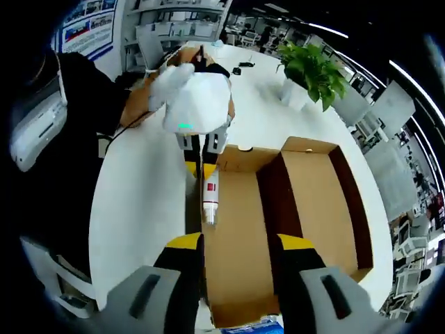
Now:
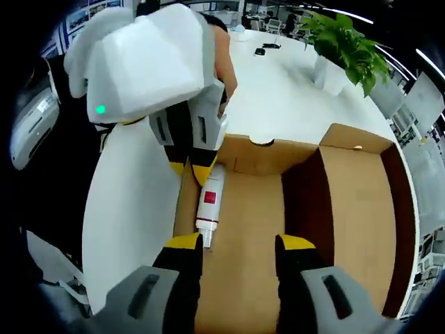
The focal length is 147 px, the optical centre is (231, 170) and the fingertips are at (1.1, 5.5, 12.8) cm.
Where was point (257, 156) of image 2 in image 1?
[240, 159]
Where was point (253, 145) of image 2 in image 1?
[239, 151]
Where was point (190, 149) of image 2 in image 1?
[203, 150]
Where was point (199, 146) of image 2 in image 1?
[211, 151]
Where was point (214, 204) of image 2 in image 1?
[214, 191]
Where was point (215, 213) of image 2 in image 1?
[215, 197]
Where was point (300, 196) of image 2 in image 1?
[271, 187]
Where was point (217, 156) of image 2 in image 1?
[218, 158]
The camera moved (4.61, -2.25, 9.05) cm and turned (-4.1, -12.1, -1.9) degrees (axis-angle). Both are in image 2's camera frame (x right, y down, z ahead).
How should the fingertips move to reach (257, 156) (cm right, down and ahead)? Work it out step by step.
Same point in image 1: (240, 159)
Lens distortion: small
With the camera's turn undone = (240, 159) rotated by (4.1, 12.1, 1.9) degrees = (273, 149)
Disparity in x = 273 - 257 = 16 px
Pixels from centre = 273 - 231 = 42 px
Depth = (focal length * move right - pixels from centre * move ahead) / disparity = (147 * 4.61 - 42 * 9.05) / 16 = (677.67 - 380.1) / 16 = 297.57 / 16 = 18.6 cm
Right of the camera = (x - centre x) * depth / focal length = (257 - 231) * 18.6 / 147 = 3.3 cm
Down from the camera = (y - centre y) * depth / focal length = (156 - 170) * 18.6 / 147 = -1.8 cm
Offset = (right, down, depth) - fingertips = (3.3, -1.8, 18.6) - (1.1, 5.5, 12.8) = (2.2, -7.3, 5.8) cm
Would closing now pinch that exact spot? no
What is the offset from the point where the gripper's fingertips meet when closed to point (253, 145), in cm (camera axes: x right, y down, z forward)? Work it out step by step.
Same point in image 1: (239, 151)
Lens distortion: small
With the camera's turn undone = (239, 151) rotated by (4.1, 12.1, 1.9) degrees = (272, 140)
Disparity in x = 272 - 253 = 19 px
Pixels from centre = 272 - 231 = 41 px
Depth = (focal length * move right - pixels from centre * move ahead) / disparity = (147 * 4.61 - 41 * 9.05) / 19 = (677.67 - 371.05) / 19 = 306.62 / 19 = 16.1 cm
Right of the camera = (x - centre x) * depth / focal length = (253 - 231) * 16.1 / 147 = 2.4 cm
Down from the camera = (y - centre y) * depth / focal length = (145 - 170) * 16.1 / 147 = -2.7 cm
Offset = (right, down, depth) - fingertips = (2.4, -2.7, 16.1) - (1.1, 5.5, 12.8) = (1.3, -8.2, 3.3) cm
Would closing now pinch that exact spot? no
